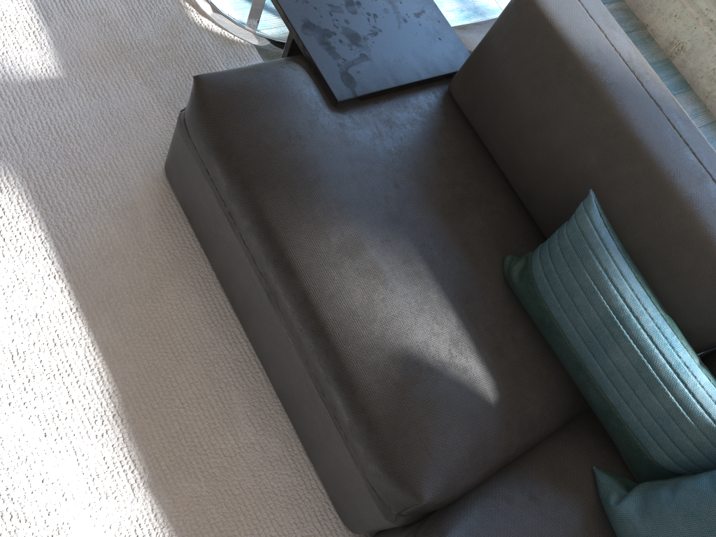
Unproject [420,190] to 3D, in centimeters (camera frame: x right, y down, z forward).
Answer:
(13, -16, 130)

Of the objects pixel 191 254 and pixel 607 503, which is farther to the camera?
pixel 191 254

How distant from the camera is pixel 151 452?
1270mm

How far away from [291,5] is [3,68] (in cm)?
73

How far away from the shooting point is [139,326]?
137cm

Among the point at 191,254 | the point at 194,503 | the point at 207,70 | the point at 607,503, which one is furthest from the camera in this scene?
the point at 207,70

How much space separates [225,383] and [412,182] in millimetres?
603

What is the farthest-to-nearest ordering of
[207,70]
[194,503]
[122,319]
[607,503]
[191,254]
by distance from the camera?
1. [207,70]
2. [191,254]
3. [122,319]
4. [194,503]
5. [607,503]

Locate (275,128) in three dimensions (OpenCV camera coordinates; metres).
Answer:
(-0.17, -0.28, 1.25)

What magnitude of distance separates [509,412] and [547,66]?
26.8 inches

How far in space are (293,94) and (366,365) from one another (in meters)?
0.58

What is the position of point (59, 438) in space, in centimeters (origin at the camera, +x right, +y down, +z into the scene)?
(-59, 34, 122)

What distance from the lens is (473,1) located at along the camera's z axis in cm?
227

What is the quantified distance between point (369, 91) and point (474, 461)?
800mm

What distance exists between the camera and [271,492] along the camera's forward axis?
4.31 feet

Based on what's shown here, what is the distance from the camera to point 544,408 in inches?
47.8

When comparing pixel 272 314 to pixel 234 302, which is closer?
pixel 272 314

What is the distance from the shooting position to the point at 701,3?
237 cm

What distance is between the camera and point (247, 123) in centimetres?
125

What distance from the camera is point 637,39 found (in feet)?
8.28

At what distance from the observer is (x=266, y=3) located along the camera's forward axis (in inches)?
75.5

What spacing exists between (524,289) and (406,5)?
79 cm
